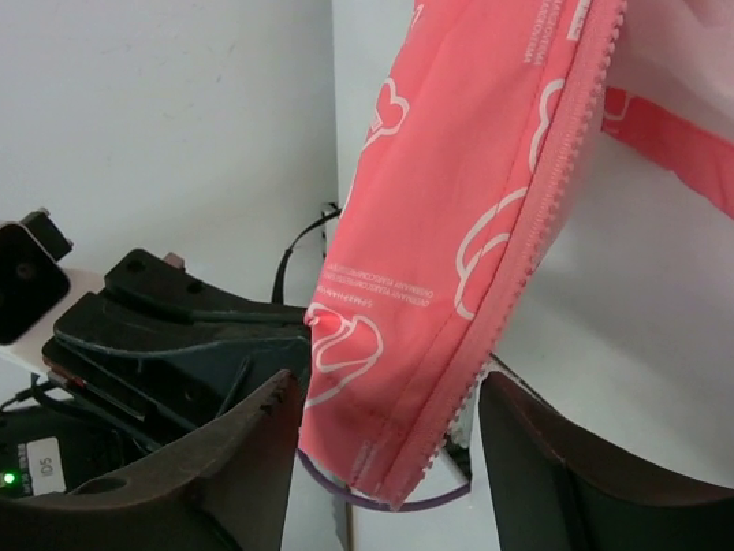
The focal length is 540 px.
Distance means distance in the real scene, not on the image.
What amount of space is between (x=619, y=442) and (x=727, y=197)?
0.126 meters

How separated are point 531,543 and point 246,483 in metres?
0.052

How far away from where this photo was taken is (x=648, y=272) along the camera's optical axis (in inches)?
8.86

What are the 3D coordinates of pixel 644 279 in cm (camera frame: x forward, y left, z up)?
(22.7, -11.8, -0.2)

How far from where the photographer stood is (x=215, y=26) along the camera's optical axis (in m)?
0.660

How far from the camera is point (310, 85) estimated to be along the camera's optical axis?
2.349 feet

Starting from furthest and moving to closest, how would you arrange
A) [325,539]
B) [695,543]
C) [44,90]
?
[325,539]
[44,90]
[695,543]

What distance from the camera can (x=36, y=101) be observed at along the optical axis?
63.2cm

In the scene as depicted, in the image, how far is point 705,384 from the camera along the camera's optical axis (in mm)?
203

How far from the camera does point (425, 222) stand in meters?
0.151

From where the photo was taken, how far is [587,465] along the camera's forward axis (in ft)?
0.261

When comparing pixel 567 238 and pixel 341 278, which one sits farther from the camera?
pixel 567 238

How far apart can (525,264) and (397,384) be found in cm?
4.8

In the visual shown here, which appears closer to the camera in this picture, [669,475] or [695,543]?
[695,543]

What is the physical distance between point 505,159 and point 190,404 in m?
0.157

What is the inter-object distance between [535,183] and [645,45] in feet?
0.324

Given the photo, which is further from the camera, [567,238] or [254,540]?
[567,238]

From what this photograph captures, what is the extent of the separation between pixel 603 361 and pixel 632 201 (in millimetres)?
78

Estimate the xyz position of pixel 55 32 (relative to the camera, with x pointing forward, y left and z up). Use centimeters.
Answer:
(61.4, 33.9, 26.4)

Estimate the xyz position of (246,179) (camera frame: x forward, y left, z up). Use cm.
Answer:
(73.6, 16.1, 12.6)

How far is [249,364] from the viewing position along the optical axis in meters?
0.203

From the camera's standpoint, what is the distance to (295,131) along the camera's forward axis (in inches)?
28.83

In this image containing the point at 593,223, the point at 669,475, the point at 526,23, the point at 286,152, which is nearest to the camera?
the point at 669,475
